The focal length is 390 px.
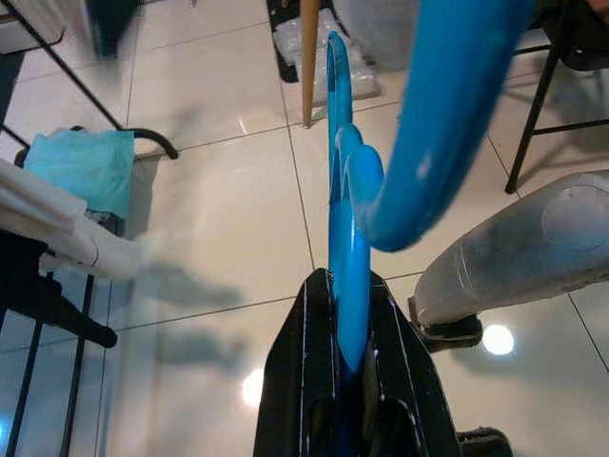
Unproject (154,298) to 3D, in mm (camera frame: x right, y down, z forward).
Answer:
(-390, 181, 986)

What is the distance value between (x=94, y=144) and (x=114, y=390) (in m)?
0.645

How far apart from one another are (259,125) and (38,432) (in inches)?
37.96

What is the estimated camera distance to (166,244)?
3.457 ft

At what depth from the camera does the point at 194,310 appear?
953 millimetres

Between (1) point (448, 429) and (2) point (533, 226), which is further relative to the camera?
(2) point (533, 226)

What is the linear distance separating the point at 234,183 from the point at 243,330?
0.425 m

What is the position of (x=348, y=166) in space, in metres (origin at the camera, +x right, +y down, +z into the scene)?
(0.008, -0.012, 0.076)

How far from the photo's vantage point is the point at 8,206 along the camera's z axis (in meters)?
0.506

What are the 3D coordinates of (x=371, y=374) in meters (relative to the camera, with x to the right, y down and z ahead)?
(0.011, 0.026, 0.069)

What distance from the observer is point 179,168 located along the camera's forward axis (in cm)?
117.5

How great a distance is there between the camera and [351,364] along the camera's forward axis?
0.238 ft

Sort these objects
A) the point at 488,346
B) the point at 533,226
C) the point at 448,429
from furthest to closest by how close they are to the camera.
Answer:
1. the point at 488,346
2. the point at 533,226
3. the point at 448,429

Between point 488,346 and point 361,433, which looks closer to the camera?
point 361,433

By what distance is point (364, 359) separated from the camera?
7.4 centimetres

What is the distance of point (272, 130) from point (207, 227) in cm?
36.0

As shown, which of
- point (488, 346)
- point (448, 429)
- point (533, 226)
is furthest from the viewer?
point (488, 346)

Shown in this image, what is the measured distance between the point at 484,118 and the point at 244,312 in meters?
0.914

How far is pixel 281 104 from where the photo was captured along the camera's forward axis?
1.226 metres

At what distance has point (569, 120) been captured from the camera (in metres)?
1.082

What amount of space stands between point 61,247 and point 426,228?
66.7 cm

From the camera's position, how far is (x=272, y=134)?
1177 millimetres

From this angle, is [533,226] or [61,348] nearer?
[533,226]
